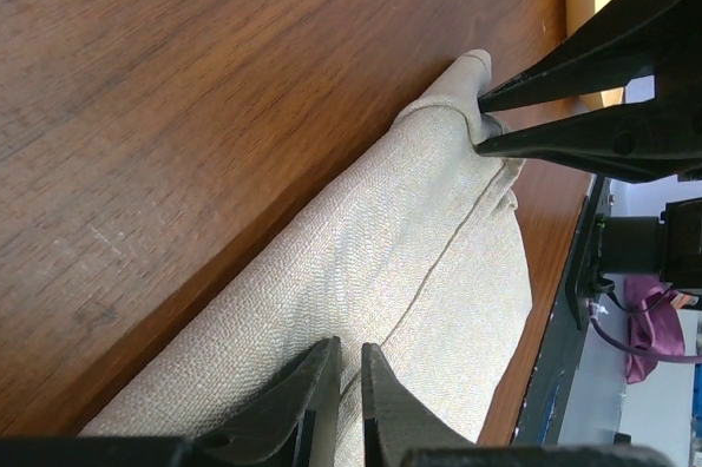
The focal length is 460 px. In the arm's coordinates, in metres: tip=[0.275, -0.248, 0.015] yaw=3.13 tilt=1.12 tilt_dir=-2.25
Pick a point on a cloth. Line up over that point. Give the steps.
Cloth: at (402, 258)
Where the gripper would land: (338, 349)
Offset right in the picture ≈ 0.035 m
Offset up in the picture ≈ 0.029 m
Picture right, in the arm's axes = (cos(yaw), sin(yaw)) = (cos(3.13), sin(3.13)) = (-1.000, 0.012)
Picture up, in the arm's axes = (-sin(yaw), cos(yaw)) = (-0.012, -1.000)
Move = offset right * picture right + offset up * picture up = 0.035 * (-1.000, 0.012) + 0.029 * (-0.012, -1.000) = (-0.035, -0.029) m
New position = tip + move = (0.275, -0.248) + (-0.035, -0.029) = (0.240, -0.277) m
Distance to move = sqrt((-0.035)^2 + (-0.029)^2) = 0.045 m
Already lined up (within 0.02 m)? 0.045 >= 0.02, so no
